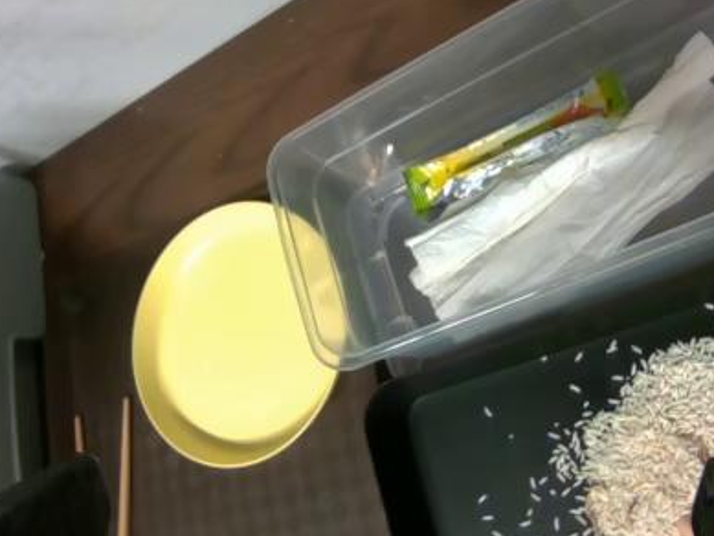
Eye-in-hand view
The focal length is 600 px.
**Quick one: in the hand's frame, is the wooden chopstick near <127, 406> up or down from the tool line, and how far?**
down: 20.6 cm

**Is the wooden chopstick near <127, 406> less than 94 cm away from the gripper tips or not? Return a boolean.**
true

